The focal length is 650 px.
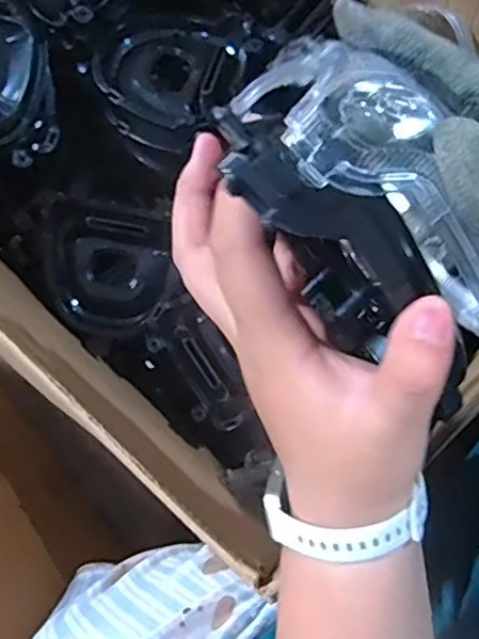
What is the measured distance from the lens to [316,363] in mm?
218

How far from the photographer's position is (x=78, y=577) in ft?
1.908

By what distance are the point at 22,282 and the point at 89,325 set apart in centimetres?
8.4

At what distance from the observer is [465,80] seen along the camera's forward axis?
0.676 feet

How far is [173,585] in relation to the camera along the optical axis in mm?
419

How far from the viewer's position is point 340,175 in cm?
17.9

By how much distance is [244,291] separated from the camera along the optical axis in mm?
217

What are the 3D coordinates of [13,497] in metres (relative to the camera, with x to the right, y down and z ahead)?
(-0.195, 0.160, 0.621)

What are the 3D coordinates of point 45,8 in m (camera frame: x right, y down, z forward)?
(-0.160, -0.268, 0.596)

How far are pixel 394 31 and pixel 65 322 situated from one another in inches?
21.21

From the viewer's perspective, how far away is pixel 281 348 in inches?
8.65

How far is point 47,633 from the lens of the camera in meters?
0.411

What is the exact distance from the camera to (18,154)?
0.616 m

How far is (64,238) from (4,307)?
0.088 meters

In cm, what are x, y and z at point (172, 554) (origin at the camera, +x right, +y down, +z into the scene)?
(-4.2, 16.1, 45.7)
